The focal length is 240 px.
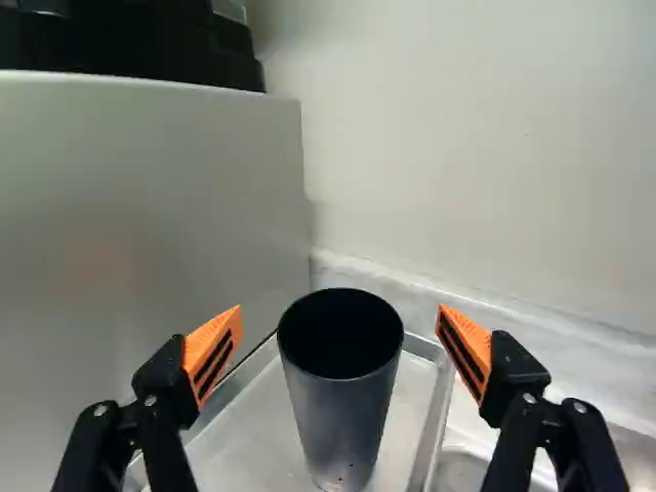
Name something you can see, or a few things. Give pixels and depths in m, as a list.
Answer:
- dark cylindrical cup (344, 420): 0.153 m
- shallow rectangular metal tray (255, 441): 0.261 m

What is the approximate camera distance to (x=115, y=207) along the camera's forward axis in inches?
6.36

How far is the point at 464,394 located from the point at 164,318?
342 millimetres

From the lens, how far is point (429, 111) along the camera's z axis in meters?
0.288

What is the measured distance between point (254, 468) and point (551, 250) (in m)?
0.394

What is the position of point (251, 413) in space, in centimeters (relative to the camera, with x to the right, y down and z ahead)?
(-10.1, 18.6, 28.8)

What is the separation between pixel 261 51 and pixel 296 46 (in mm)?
63

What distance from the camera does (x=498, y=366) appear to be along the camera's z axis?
108 mm

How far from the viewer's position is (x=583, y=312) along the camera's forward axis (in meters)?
0.288

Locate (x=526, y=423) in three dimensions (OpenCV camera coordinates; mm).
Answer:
(74, 66, 94)

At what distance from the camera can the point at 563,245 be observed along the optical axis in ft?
0.899

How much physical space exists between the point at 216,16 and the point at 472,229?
1.154 feet

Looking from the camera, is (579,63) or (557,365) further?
(557,365)

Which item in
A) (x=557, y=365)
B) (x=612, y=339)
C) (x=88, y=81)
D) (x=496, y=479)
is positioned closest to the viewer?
(x=496, y=479)

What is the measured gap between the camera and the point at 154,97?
165 mm

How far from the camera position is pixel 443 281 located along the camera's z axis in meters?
0.357

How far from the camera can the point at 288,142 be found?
0.946ft

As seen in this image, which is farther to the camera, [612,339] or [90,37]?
[612,339]
